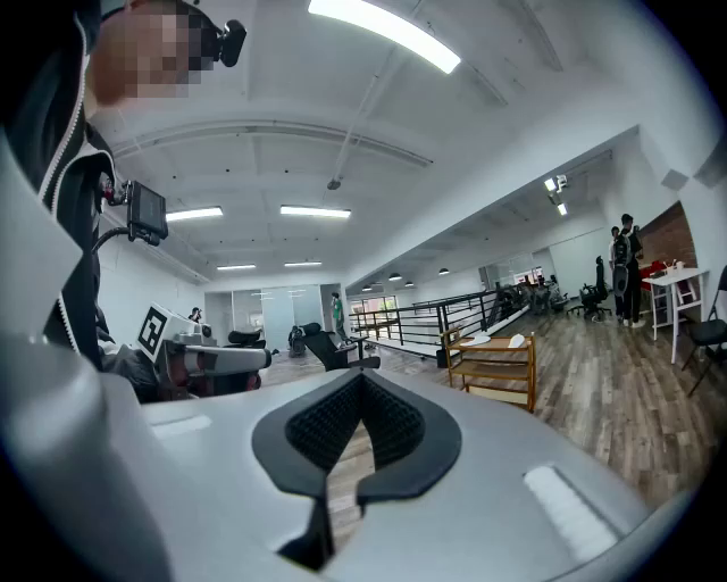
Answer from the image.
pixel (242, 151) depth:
2.0 m
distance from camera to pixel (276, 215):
3.9 m
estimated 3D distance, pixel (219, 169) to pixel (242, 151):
0.6 m
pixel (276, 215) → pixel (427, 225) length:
3.6 m
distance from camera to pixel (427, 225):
2.9 m
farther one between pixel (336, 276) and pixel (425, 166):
Pixel (336, 276)
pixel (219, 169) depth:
2.1 m
